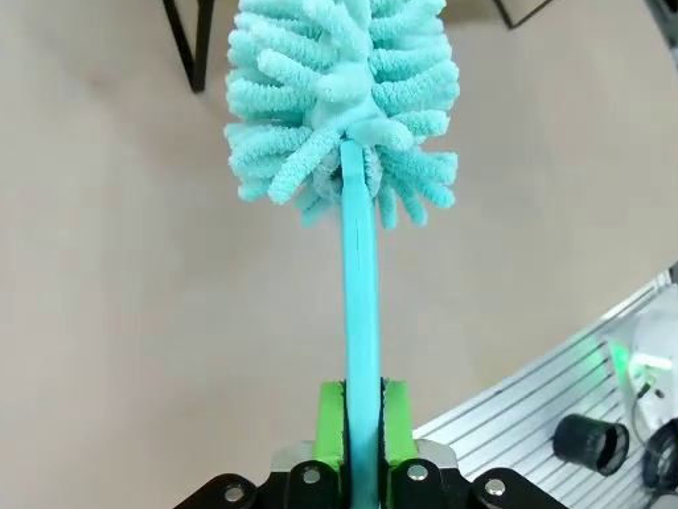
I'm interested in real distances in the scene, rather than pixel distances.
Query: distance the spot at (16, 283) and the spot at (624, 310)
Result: Approx. 87.2 centimetres
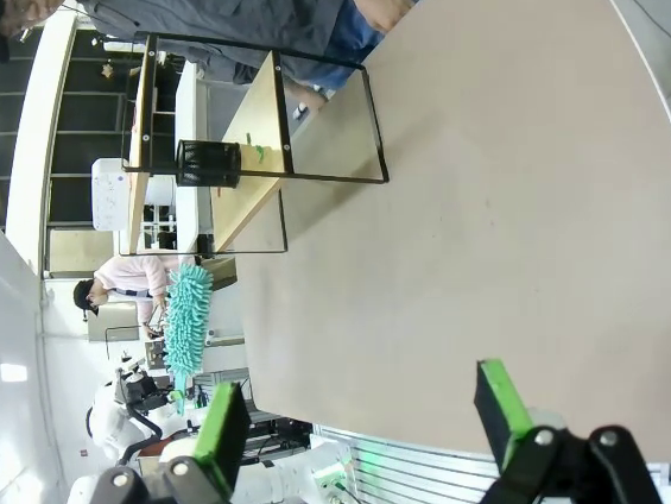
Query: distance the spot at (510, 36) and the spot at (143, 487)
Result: Approx. 49.0 centimetres
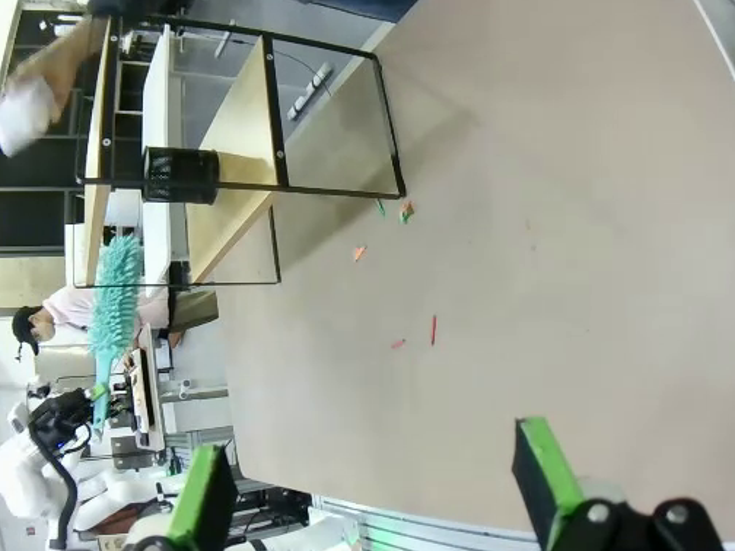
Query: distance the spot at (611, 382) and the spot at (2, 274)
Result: Approx. 677.1 centimetres
